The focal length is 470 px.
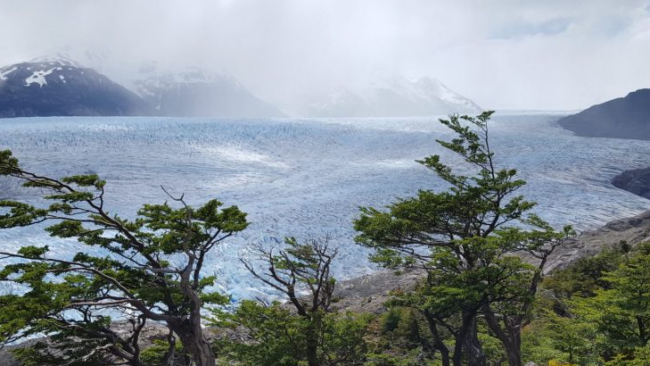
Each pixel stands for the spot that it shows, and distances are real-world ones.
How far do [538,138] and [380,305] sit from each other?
149 ft

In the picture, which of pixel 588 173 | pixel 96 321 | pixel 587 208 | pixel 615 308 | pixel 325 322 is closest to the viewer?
pixel 615 308

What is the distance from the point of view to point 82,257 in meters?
10.3

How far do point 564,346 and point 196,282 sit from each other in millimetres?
7548

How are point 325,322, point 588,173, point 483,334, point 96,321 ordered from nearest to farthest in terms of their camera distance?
point 96,321, point 325,322, point 483,334, point 588,173

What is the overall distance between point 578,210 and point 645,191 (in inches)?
608

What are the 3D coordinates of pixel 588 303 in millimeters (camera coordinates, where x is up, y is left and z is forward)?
(-2522, -5528, 10005)

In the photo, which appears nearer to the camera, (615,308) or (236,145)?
(615,308)

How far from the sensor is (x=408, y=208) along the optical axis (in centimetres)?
1357

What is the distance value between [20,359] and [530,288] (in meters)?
12.8

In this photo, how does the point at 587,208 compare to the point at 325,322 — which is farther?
the point at 587,208

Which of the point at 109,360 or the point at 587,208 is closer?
the point at 109,360

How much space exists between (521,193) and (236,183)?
27.3 m

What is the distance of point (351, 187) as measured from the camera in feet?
152

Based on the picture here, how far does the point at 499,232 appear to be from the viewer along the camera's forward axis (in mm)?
12232

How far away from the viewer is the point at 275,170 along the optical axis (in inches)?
2091

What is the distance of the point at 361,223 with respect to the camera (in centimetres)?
1453

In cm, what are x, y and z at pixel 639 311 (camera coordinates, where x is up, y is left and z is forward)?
(-222, -543, 822)

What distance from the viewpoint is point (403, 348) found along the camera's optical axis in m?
21.1

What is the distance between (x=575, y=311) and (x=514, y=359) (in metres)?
4.54

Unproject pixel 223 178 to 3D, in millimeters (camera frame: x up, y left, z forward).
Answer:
(412, 10431, 48492)

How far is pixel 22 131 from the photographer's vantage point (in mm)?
53446

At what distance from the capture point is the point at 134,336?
425 inches
